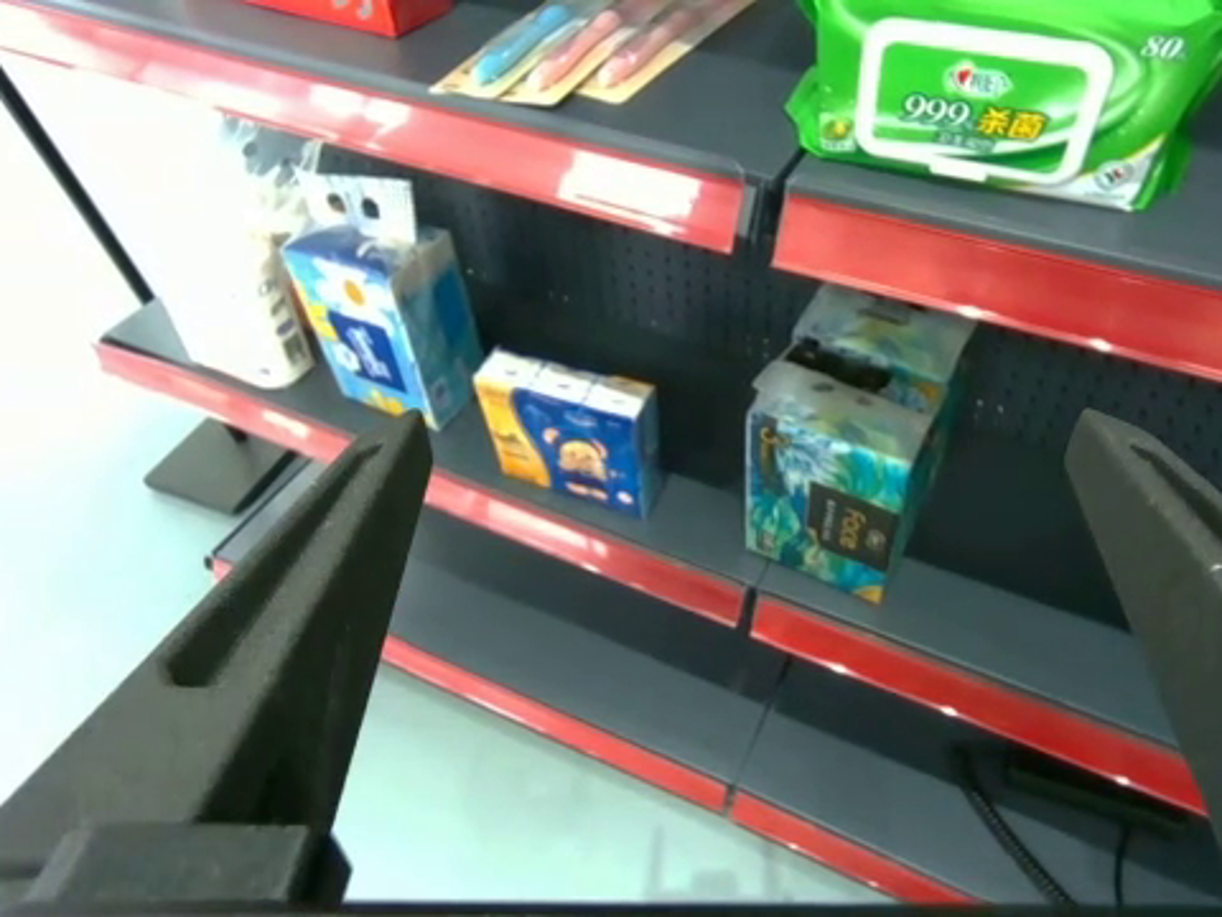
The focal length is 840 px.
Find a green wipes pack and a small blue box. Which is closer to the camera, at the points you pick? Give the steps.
Green wipes pack: at (1011, 92), depth ≈ 39.2 cm
Small blue box: at (378, 289), depth ≈ 74.4 cm
Comparison: 39.2 < 74.4
Closer: green wipes pack
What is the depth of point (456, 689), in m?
1.089
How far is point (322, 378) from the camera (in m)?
0.914
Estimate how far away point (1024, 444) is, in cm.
83.4
